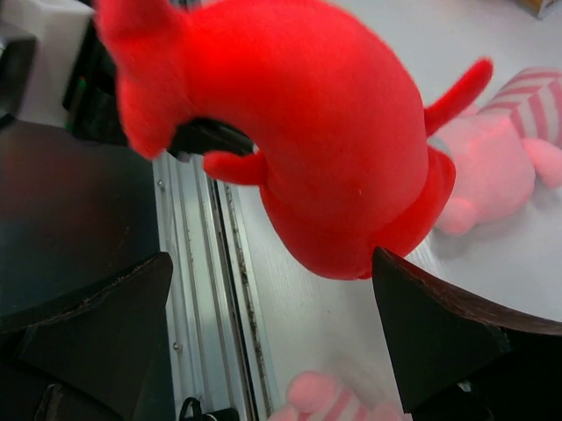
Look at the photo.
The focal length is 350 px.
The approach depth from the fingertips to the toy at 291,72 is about 1.3 cm.
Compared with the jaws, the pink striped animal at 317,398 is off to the right.
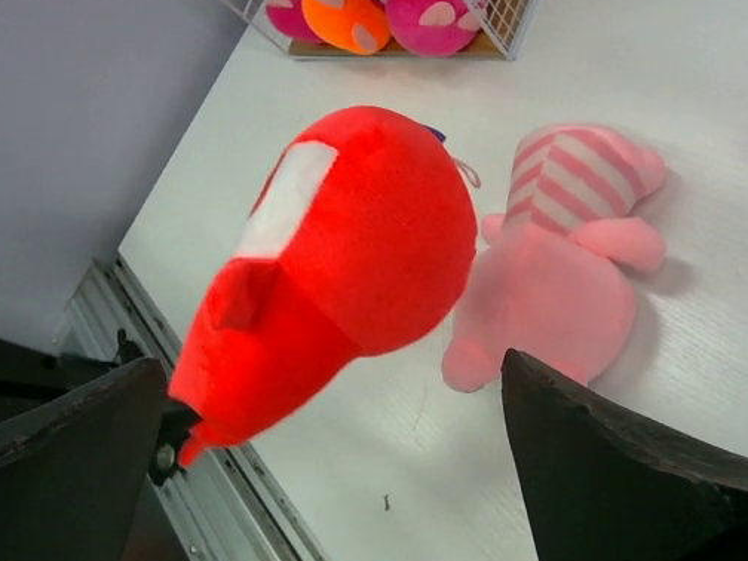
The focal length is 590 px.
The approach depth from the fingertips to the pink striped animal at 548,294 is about 14.5 cm.
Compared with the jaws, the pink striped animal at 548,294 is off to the right.
